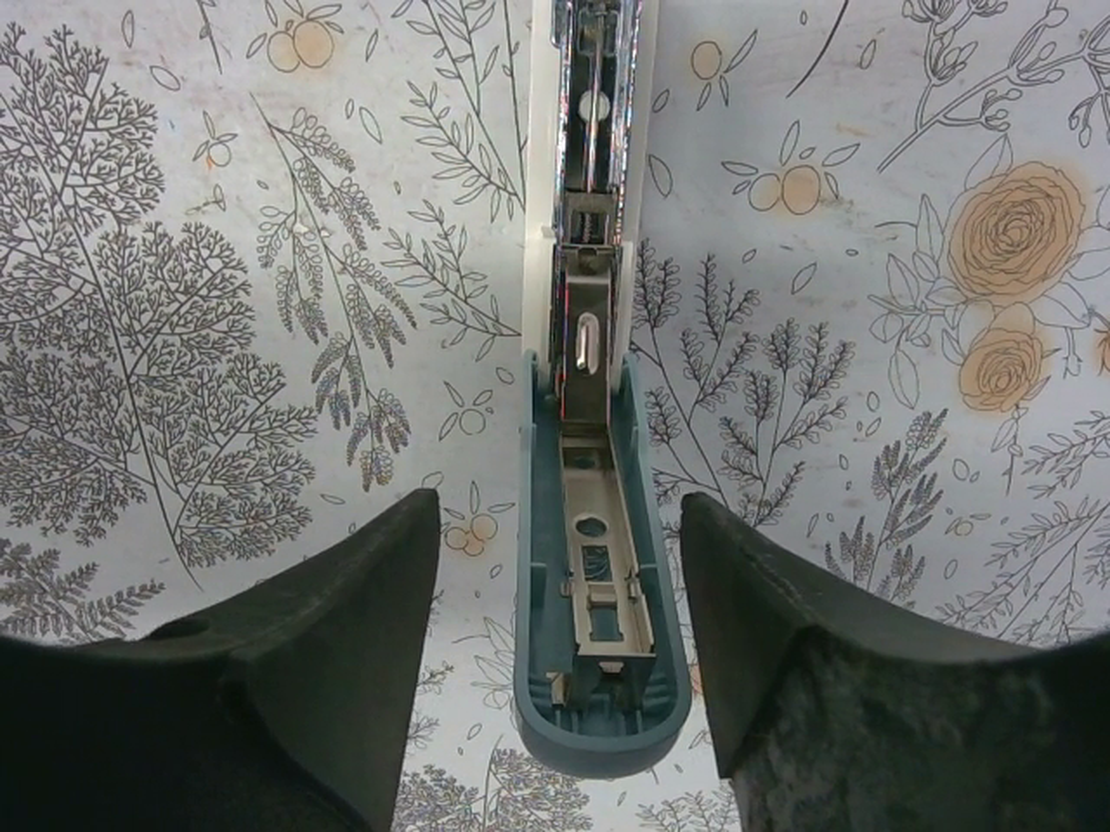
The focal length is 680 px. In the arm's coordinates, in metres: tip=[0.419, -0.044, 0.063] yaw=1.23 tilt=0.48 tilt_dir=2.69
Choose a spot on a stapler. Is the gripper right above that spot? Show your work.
Stapler: at (602, 676)
Where the gripper would land: (557, 508)
Gap right in the image: about 0.006 m
Gap up in the image: about -0.005 m
Image right, in the arm's axes = (cos(yaw), sin(yaw)) = (cos(1.23), sin(1.23)) = (0.334, 0.942)
Image up, in the arm's axes = (-sin(yaw), cos(yaw)) = (-0.942, 0.334)
Move = gap right * image right + gap up * image up = 0.006 * (0.334, 0.942) + (-0.005) * (-0.942, 0.334) = (0.007, 0.004) m
Goal = tip + move = (0.419, -0.044) + (0.007, 0.004) = (0.426, -0.040) m
Length of the move = sqrt(0.007^2 + 0.004^2) = 0.008 m
Lined up (within 0.02 m)? 0.008 < 0.02, so yes
